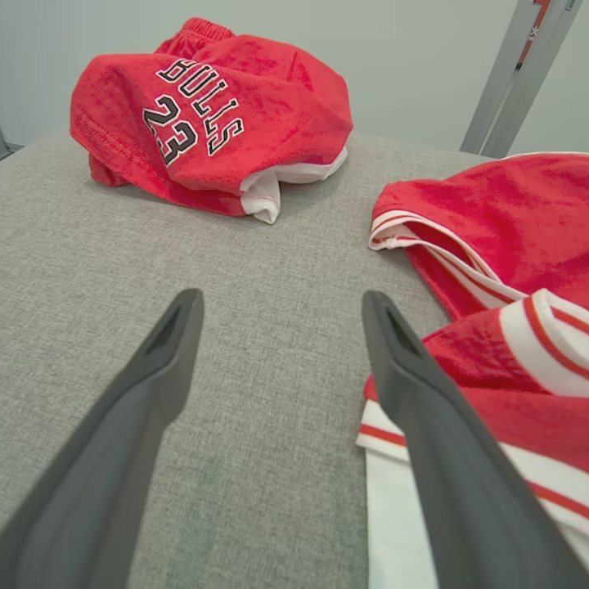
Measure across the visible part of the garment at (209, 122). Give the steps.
True span ≈ 12.2 cm
Edges: (186, 206), (234, 35)
Span in pixels = √((234 - 186)² + (206 - 35)²) = 178 px
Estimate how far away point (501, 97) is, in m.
0.602
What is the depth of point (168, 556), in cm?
13.2
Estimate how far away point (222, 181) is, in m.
0.229
